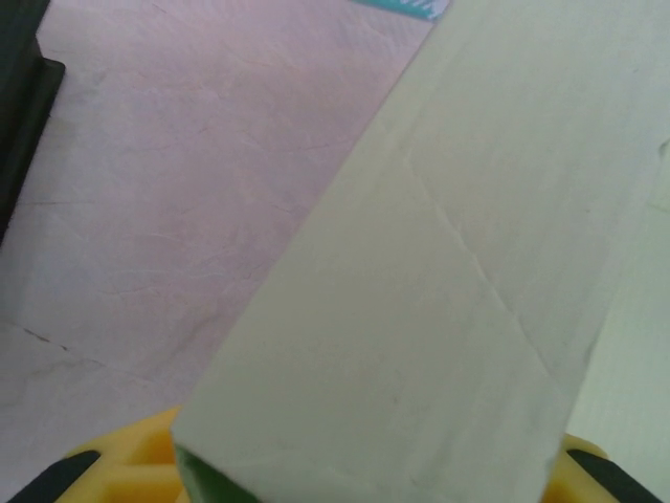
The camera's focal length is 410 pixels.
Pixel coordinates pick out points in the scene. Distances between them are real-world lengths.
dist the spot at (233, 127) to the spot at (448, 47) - 18.6 cm
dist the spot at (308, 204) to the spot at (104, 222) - 10.1 cm
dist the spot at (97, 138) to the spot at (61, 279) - 7.4 cm
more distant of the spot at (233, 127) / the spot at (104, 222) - The spot at (233, 127)
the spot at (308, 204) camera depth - 22.9 cm
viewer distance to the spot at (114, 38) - 22.8 cm
